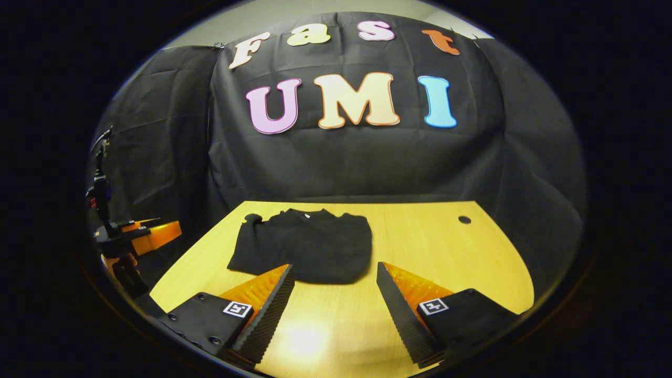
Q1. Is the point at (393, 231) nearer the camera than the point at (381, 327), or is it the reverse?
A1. the point at (381, 327)

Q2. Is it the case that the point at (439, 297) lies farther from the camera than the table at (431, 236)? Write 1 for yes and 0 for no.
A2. 0

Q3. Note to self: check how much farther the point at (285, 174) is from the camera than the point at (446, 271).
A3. 511 millimetres

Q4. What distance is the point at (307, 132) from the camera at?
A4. 709 millimetres

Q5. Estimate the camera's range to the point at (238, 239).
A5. 481 millimetres

